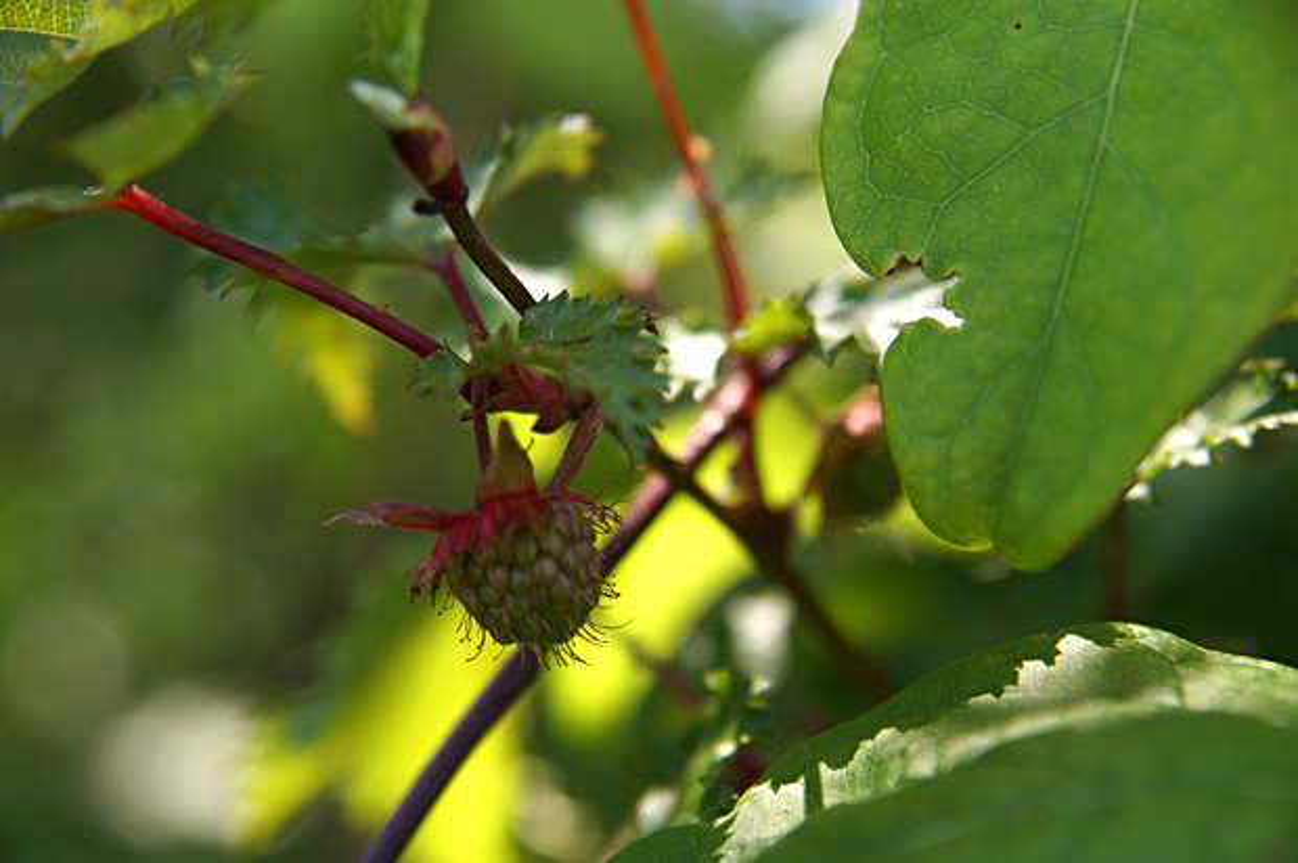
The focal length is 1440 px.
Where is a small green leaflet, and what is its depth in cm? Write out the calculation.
Position in the image: (572, 359)
Edge pixels: (421, 361), (662, 378)
Size in the image = sqrt((662 - 421)**2 + (378 - 361)**2) = 242 px
Actual size ~ 2.0 cm
Depth = focal length * actual size / size in the image = 1440 * 2.0 / 242 = 11.9 cm
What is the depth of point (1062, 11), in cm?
11.5
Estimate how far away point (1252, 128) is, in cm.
11.0
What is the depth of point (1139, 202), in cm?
11.1
